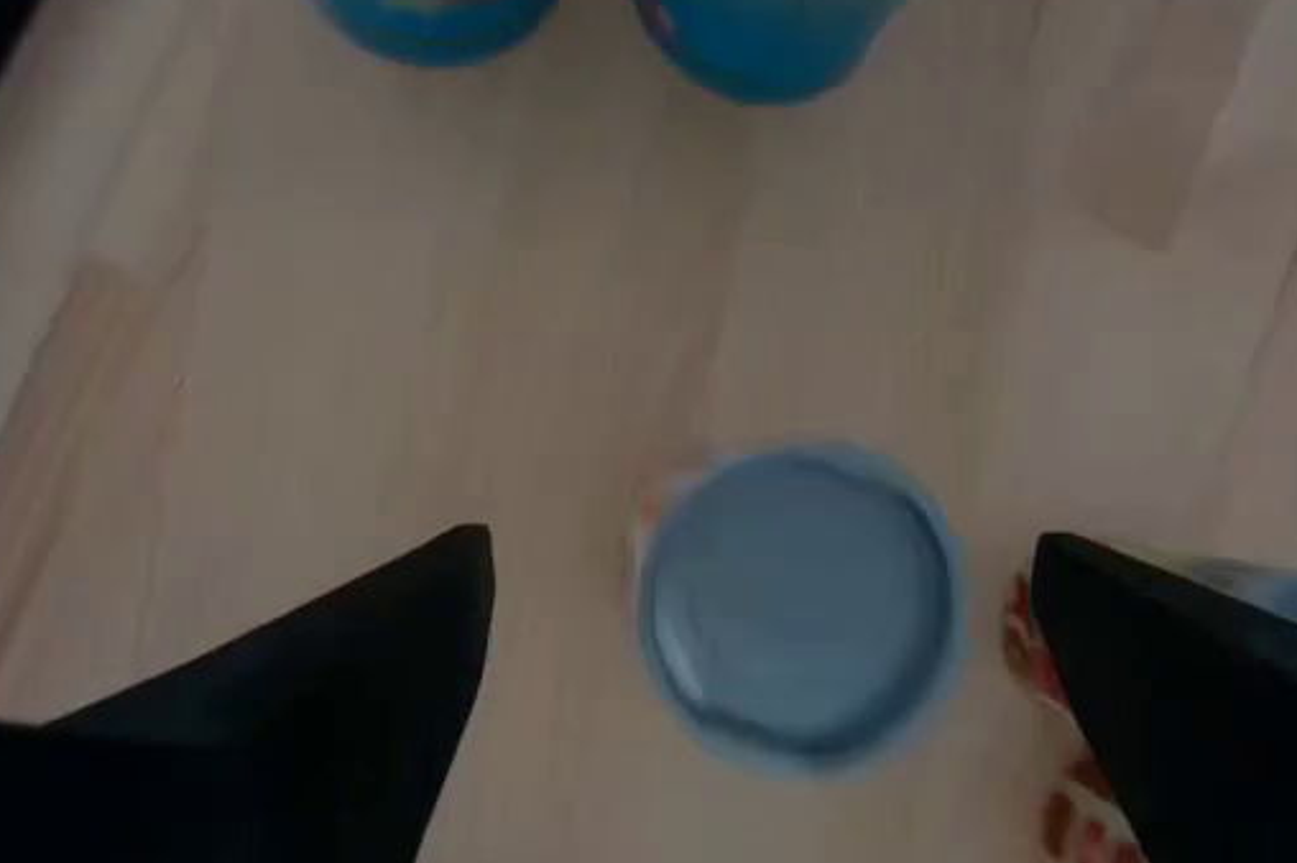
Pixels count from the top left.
- distance camera to the blue-topped can seen at (802,606) (cm): 15.9
- grip width for the blue-topped can seen at (802,606) (cm): 6.5
